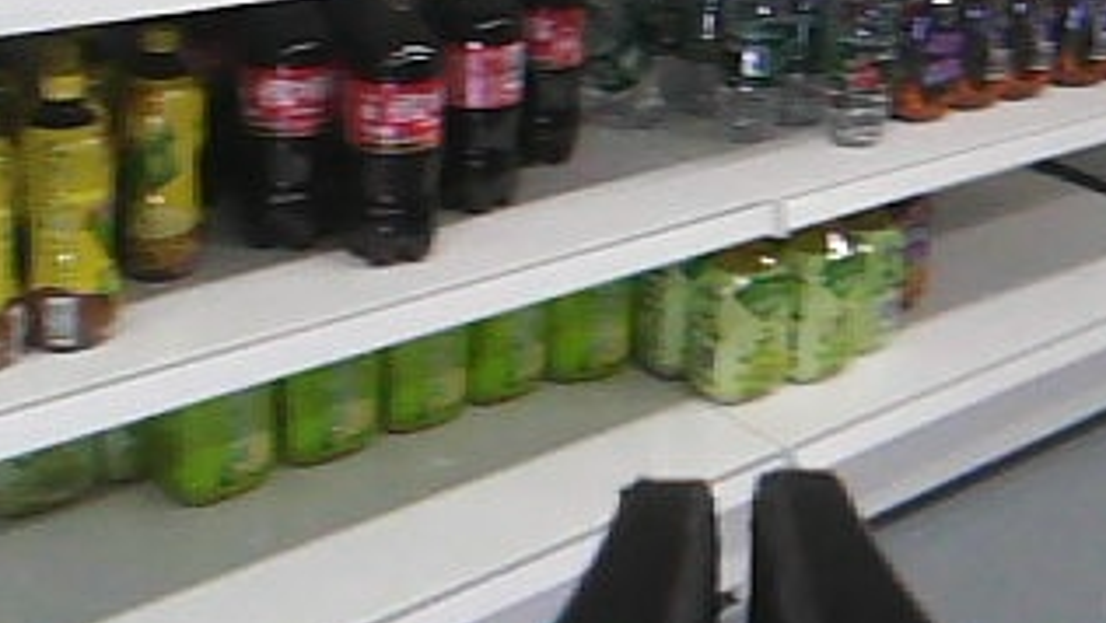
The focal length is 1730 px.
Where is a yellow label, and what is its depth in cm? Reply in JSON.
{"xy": [68, 159], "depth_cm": 126.7}
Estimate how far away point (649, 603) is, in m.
0.098
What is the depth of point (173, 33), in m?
1.386
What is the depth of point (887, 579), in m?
0.100
